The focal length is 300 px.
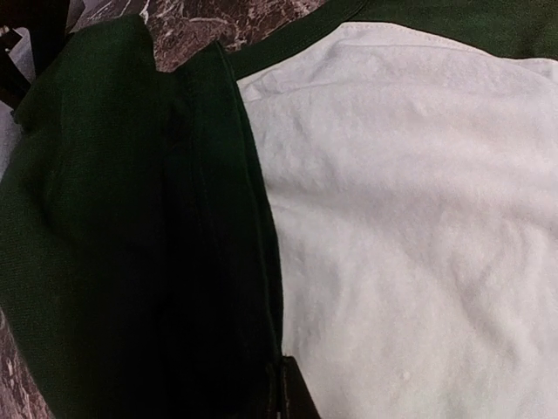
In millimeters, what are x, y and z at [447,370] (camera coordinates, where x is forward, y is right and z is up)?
(84, 63, -57)

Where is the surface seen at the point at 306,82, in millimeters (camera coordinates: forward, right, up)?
(137, 17, 62)

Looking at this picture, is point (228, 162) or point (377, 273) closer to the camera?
point (377, 273)

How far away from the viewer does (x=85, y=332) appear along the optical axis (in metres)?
0.068

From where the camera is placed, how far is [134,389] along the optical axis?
0.078m

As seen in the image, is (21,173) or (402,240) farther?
(402,240)

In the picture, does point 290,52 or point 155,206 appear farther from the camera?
point 290,52

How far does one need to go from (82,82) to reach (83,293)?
0.072 metres

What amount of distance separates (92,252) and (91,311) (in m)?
0.018

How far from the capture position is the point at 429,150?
100 millimetres

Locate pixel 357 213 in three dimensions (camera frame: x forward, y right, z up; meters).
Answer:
(0.112, 0.033, -0.001)

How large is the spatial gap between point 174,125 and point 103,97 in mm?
48

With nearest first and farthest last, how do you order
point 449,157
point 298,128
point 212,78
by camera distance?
point 449,157 → point 298,128 → point 212,78

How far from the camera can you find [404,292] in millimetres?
98

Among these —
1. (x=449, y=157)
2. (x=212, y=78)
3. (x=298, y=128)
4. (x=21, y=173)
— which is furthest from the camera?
(x=212, y=78)

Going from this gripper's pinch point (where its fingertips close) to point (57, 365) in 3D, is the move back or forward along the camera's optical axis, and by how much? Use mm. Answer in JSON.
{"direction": "back", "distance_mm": 33}

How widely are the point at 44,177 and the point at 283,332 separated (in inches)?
3.98

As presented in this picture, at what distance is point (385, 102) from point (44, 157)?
0.418 ft

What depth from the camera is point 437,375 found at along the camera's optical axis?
8.5cm

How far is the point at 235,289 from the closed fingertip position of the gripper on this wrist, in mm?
33

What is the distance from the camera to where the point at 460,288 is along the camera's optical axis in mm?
91

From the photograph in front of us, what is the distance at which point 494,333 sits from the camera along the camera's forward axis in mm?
81

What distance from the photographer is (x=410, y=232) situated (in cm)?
10.3

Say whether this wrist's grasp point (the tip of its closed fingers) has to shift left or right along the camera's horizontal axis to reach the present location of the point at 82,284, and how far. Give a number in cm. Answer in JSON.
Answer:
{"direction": "left", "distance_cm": 5.7}

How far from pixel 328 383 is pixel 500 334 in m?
0.067

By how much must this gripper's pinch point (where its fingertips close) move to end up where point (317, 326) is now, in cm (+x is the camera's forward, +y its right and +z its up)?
(1.3, 1.5, 1.1)

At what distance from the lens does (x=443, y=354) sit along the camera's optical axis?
8.7cm
